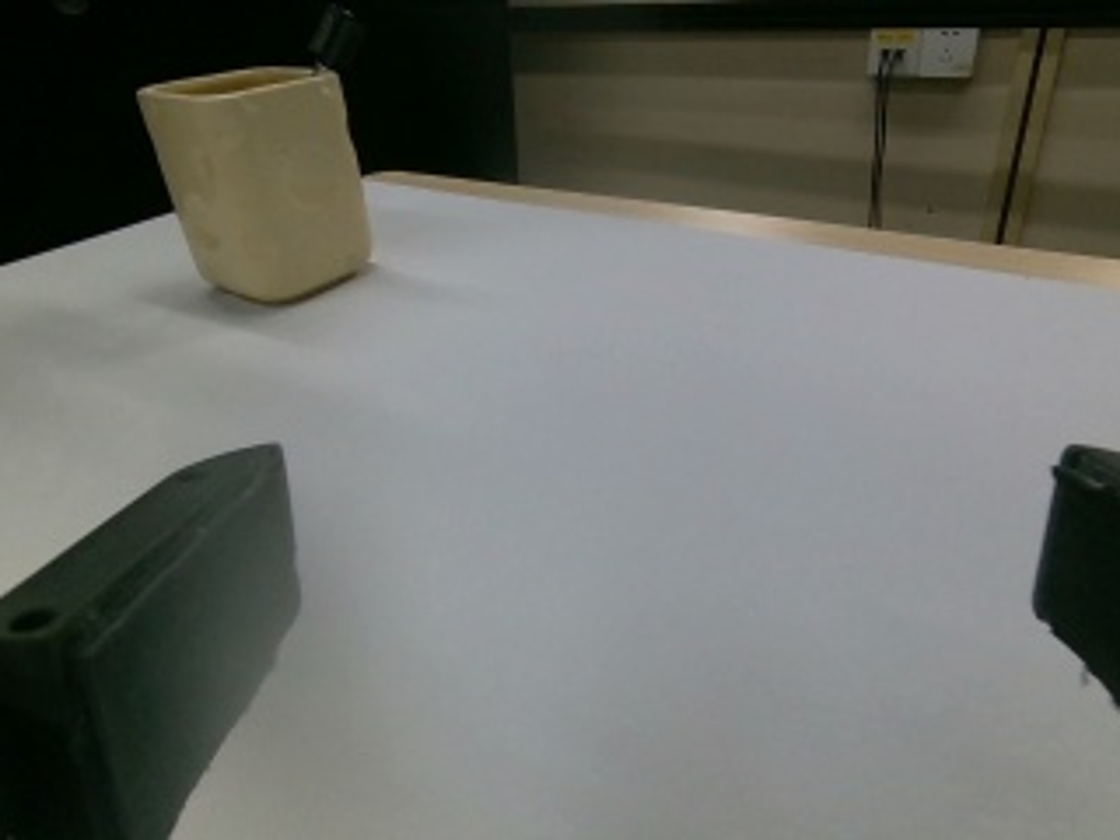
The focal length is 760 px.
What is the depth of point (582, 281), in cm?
41.3
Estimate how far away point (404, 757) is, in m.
0.18
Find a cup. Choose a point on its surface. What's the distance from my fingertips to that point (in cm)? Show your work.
Where the fingertips would meet: pixel (653, 463), depth ≈ 11.2 cm
Cup: pixel (246, 127), depth ≈ 36.4 cm
Ahead = object depth − fingertip depth = 36.4 − 11.2 = 25.2 cm
Right of the fingertips ≈ -17.6 cm
Down from the fingertips ≈ -14.7 cm
Distance = √(ahead² + right² + down²) = √(25.2² + (-17.6)² + (-14.7)²) = 34.1 cm
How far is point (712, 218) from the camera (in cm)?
54.9
